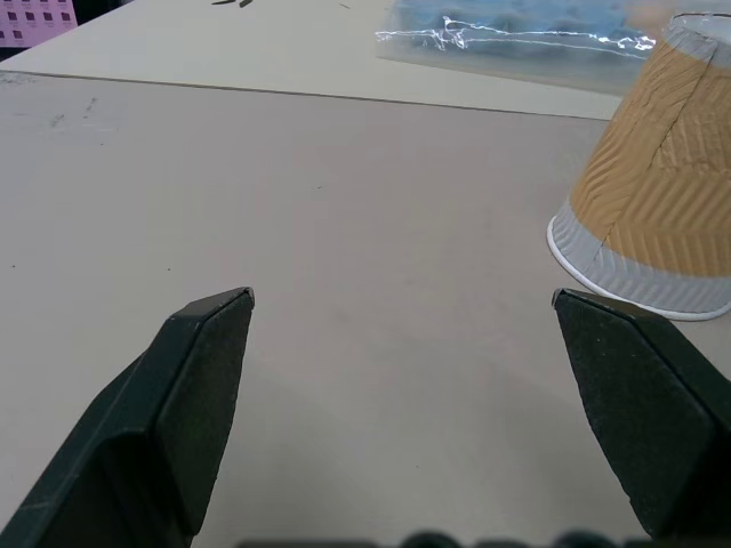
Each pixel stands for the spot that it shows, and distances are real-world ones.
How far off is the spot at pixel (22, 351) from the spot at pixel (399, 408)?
~11.8 centimeters.
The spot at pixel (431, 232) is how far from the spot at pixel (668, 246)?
~8.7 centimeters.
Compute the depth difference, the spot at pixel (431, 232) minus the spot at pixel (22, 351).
~5.8 centimeters.
